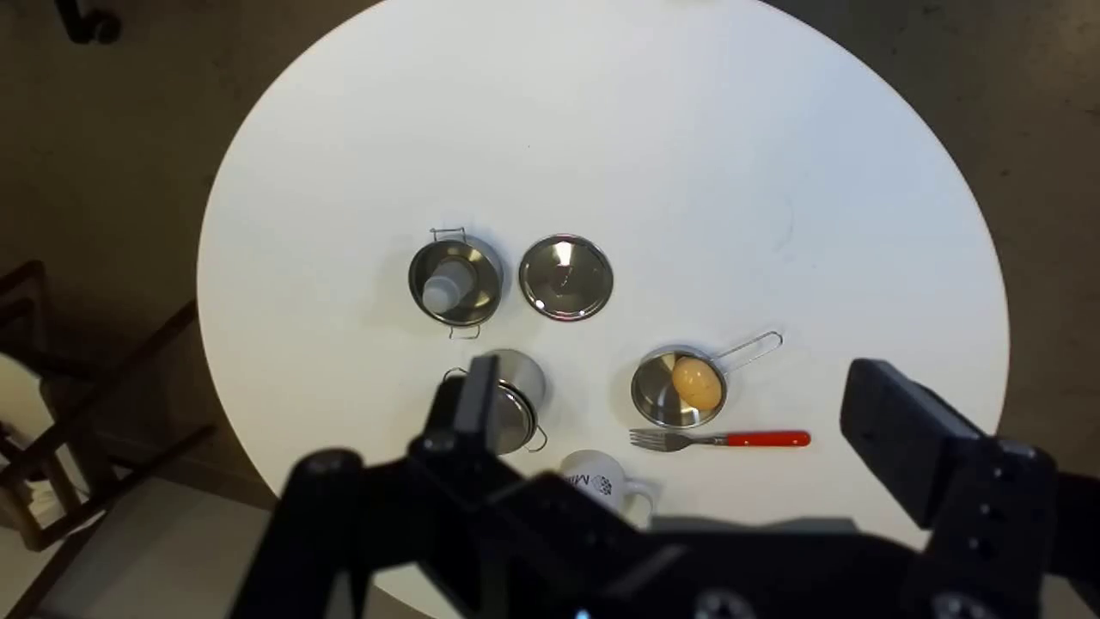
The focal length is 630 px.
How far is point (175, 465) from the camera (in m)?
2.478
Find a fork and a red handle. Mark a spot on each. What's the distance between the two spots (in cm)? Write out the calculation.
Fork: pixel (650, 439), depth ≈ 74.7 cm
Red handle: pixel (792, 437), depth ≈ 69.3 cm
Gap in the image plane ≈ 14.8 cm
Depth gap = 74.7 − 69.3 = 5.4 cm
Straight-line distance = √(gap in the image plane² + depth gap²) = √(14.8² + 5.4²) = 15.8 cm
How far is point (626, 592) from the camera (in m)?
0.076
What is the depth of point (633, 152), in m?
0.604
